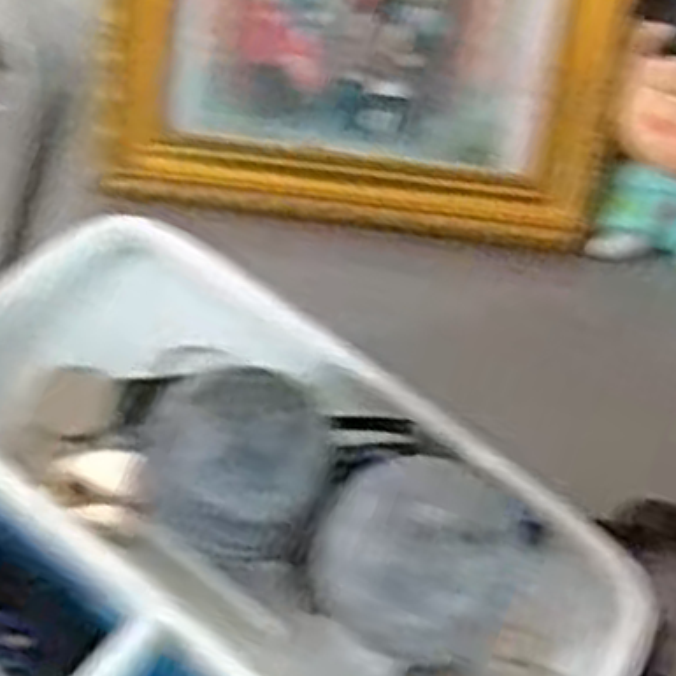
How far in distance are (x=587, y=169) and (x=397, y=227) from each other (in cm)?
8.1

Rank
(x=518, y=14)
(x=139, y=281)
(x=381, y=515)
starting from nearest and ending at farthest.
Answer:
1. (x=381, y=515)
2. (x=139, y=281)
3. (x=518, y=14)

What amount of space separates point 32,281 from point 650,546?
23.9 centimetres

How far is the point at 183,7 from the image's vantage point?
512 mm

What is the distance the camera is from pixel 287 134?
536mm

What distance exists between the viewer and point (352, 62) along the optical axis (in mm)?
524

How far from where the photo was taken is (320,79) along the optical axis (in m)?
0.527

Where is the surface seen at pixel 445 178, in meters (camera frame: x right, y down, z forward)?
(0.044, -0.066, 0.540)

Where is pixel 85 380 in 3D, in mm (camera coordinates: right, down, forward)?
(-72, 12, 379)

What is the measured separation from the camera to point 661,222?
1.779 feet

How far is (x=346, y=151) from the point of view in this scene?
21.22 inches

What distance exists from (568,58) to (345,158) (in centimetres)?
9.8

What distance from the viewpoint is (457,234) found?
54.7 cm

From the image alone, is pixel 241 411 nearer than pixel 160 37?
Yes

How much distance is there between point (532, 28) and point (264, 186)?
126mm

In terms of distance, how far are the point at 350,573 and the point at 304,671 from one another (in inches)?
2.02

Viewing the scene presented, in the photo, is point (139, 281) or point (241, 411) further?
point (139, 281)

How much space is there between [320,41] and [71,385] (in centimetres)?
20.6

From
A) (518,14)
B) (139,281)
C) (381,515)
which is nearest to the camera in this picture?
(381,515)

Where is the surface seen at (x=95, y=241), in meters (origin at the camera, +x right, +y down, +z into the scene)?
(-0.074, -0.030, 0.403)

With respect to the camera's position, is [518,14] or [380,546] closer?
[380,546]

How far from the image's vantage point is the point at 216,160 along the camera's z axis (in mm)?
538

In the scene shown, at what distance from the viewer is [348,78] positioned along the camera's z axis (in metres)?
0.527
